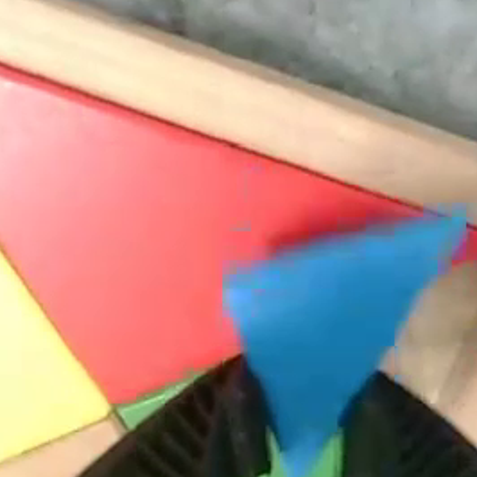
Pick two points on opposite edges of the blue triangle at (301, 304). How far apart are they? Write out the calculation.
True size ≈ 2.4 cm
Opposite edges: (242, 267), (383, 356)
Size in the image = √((383 - 242)² + (356 - 267)²) = 167 px
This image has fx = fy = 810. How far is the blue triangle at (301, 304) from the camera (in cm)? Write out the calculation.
Depth = focal length × true size / size in the image = 810 × 2.4 / 167 = 11.6 cm
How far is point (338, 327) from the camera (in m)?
0.114
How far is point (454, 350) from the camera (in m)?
0.138
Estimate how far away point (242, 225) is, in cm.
12.1
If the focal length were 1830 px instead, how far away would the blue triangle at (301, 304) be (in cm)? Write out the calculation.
Depth = focal length × true size / size in the image = 1830 × 2.4 / 167 = 26.3 cm
